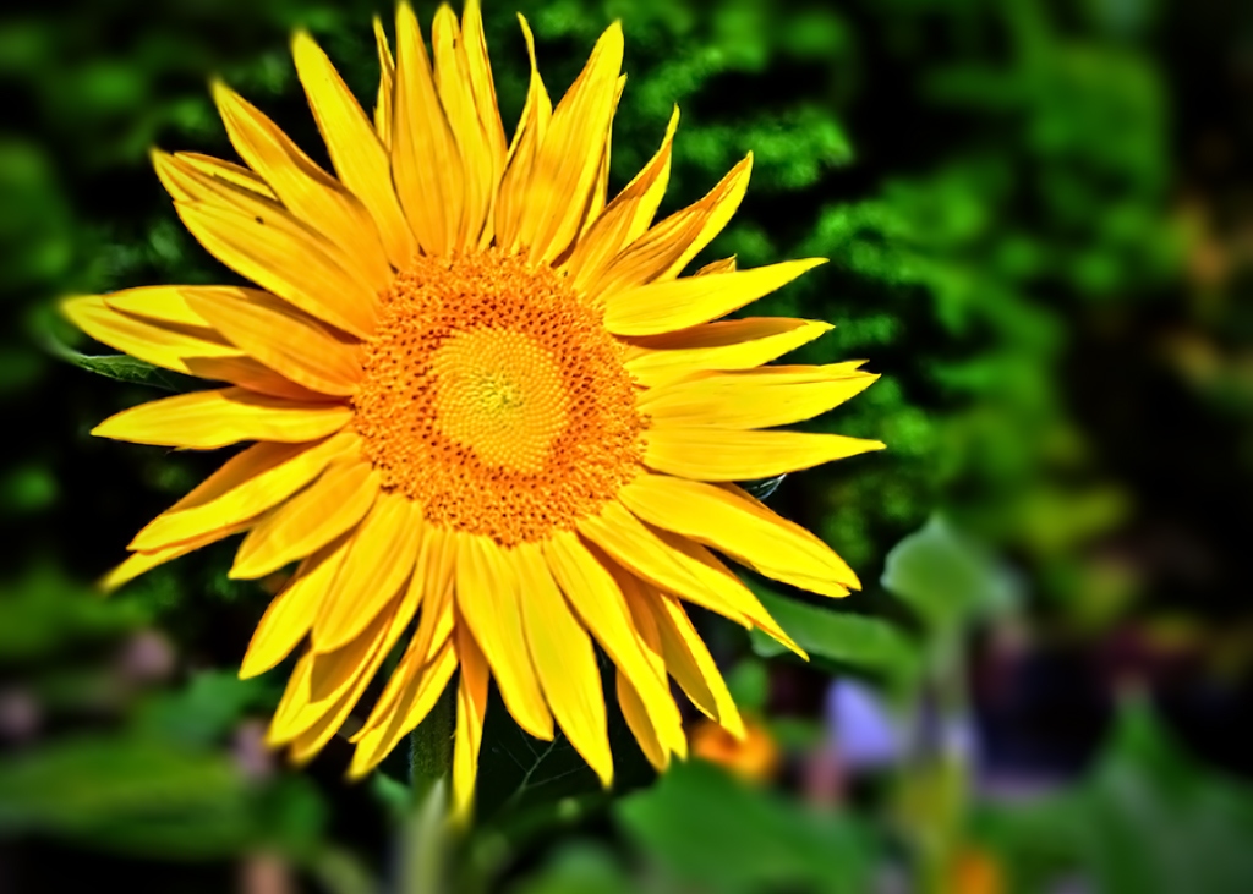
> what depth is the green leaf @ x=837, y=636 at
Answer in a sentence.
It's 50.3 centimetres away.
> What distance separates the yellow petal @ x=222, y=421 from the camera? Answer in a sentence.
It's roughly 38.9 centimetres from the lens.
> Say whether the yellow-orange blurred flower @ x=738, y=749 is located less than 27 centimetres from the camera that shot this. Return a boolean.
false
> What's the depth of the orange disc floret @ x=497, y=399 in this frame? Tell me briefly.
Maybe 43.2 centimetres.
